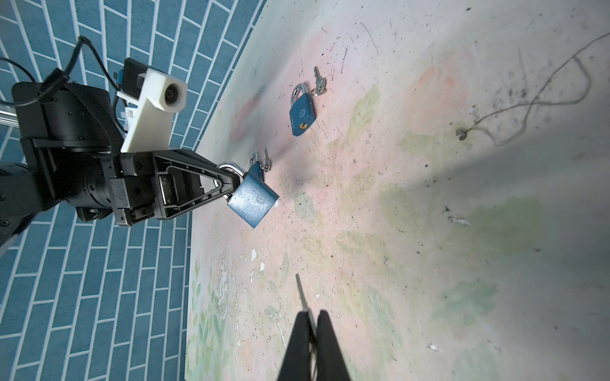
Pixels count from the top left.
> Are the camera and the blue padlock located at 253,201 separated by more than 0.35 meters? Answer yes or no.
No
